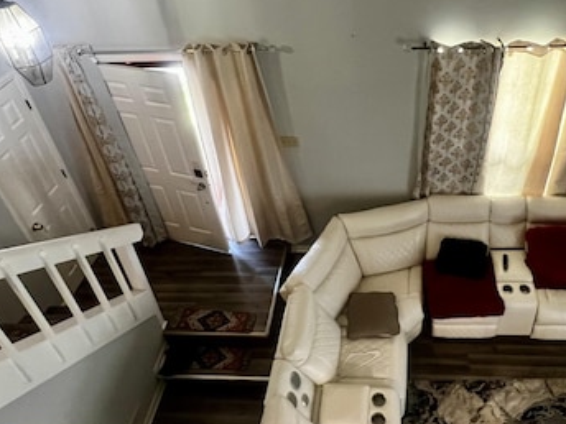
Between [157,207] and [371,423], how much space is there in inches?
110

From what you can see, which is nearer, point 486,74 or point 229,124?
point 486,74

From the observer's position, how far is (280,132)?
3720 mm

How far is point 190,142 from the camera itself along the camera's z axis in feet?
12.9

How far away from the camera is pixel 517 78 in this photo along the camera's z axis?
2.94 m

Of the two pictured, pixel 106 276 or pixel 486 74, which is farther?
pixel 106 276

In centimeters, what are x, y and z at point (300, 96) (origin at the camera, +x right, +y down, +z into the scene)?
(15, -92, 346)

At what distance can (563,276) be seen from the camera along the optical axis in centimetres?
325

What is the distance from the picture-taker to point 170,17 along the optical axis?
327 cm

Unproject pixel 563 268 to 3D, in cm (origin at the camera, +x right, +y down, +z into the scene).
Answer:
(218, 45, 326)

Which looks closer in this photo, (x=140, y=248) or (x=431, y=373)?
(x=431, y=373)

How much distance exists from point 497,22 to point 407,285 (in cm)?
214

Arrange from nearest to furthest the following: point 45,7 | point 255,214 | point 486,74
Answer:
point 486,74, point 45,7, point 255,214

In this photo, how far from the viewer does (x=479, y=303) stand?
10.9ft

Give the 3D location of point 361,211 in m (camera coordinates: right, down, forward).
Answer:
(0.73, -0.02, 4.06)

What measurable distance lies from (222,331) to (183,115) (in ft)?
5.76

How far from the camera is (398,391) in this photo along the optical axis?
314 cm

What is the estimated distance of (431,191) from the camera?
3.65 m

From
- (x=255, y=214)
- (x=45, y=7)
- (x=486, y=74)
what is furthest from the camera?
(x=255, y=214)

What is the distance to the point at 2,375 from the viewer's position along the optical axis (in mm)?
2499

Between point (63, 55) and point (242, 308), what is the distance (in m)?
2.45

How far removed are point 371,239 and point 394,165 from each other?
2.13 ft

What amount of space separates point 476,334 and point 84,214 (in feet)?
11.8
